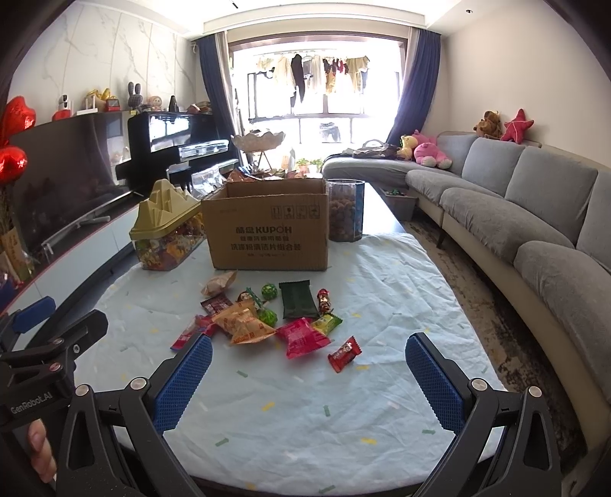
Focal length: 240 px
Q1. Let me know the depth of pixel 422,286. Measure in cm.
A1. 39.0

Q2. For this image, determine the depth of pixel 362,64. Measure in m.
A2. 2.435

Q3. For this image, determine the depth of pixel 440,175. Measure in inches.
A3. 57.8

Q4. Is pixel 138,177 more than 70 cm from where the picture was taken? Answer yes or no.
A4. yes

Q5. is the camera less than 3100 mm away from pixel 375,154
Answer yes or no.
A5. yes

